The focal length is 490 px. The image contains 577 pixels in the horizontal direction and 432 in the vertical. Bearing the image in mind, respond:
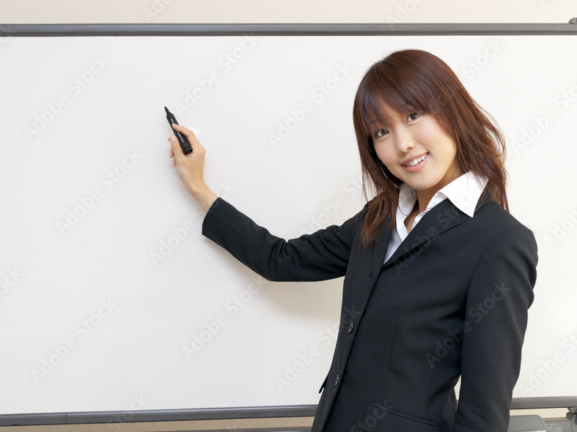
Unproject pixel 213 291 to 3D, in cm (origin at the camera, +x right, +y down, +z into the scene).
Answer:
(-17, 18, 114)

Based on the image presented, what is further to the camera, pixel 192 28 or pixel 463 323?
pixel 192 28

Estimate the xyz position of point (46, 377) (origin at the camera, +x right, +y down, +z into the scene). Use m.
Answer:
(-0.55, 0.37, 1.08)

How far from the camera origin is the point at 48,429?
1.36m

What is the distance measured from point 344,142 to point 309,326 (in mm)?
447

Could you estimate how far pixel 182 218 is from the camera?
112 cm

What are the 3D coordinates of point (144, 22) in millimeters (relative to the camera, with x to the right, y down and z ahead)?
(-408, -547, 1371)

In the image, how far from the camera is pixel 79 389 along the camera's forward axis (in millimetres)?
1092

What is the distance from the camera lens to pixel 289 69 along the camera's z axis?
1149 mm

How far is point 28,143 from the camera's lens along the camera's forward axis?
42.1 inches

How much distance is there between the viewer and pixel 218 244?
44.2 inches

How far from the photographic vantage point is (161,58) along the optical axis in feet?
3.63

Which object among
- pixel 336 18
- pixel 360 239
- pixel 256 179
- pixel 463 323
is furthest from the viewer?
pixel 336 18

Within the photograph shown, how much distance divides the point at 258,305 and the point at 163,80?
56 centimetres

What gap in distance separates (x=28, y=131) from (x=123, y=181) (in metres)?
0.23

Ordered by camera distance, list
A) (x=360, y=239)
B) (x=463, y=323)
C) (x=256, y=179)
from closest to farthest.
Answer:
(x=463, y=323) < (x=360, y=239) < (x=256, y=179)

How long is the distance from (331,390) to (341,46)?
0.76m

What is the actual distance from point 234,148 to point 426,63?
0.49 metres

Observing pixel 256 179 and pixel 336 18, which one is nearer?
pixel 256 179

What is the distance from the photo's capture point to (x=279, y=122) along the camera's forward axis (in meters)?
1.15

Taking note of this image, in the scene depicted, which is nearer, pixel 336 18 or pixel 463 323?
pixel 463 323

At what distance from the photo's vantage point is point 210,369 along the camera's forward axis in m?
1.14

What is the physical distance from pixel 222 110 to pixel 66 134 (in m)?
0.36
